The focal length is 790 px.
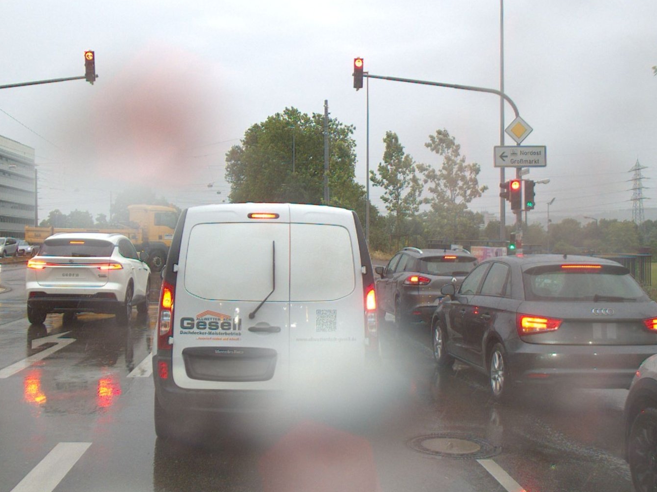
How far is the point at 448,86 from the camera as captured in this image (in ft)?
77.1

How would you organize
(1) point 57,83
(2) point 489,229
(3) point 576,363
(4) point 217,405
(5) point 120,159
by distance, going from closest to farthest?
(4) point 217,405 → (3) point 576,363 → (5) point 120,159 → (1) point 57,83 → (2) point 489,229

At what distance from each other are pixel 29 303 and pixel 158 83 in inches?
361

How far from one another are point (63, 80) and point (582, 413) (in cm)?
1903

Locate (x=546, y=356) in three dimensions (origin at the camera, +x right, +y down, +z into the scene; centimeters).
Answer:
(199, 96, 736)

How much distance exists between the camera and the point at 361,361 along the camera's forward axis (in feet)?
19.2

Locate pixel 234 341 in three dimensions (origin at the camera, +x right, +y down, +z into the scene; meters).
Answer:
(-0.67, 0.66, 5.71)

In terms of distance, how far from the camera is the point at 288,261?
5754 millimetres

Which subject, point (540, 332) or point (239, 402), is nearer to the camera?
point (239, 402)

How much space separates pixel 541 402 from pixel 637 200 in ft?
55.3

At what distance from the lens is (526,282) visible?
25.5 ft

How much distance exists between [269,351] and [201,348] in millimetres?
496

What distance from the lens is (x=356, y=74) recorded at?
23050mm

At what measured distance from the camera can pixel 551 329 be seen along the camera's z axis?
7394mm

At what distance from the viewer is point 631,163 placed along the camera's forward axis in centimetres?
2275

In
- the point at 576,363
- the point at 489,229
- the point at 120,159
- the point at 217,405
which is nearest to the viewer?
the point at 217,405

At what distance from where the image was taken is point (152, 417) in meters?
5.61

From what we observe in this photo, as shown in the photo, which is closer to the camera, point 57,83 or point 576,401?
point 576,401

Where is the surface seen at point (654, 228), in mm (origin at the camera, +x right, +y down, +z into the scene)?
(9099, -455, 22682)

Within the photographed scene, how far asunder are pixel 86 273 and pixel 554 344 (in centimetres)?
911

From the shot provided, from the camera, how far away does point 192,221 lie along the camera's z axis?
5.80m

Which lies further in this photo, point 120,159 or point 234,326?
point 120,159

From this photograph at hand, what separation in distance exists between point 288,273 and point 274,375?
705 millimetres
